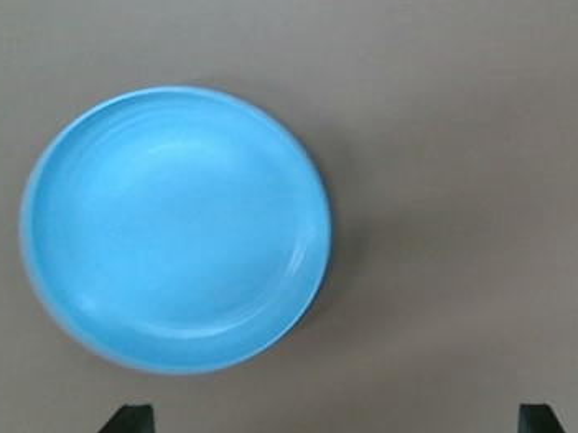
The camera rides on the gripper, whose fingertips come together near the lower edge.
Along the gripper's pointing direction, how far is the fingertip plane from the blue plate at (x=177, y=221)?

About 274 mm.

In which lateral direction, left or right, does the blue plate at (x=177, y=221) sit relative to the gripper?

The blue plate at (x=177, y=221)? left.

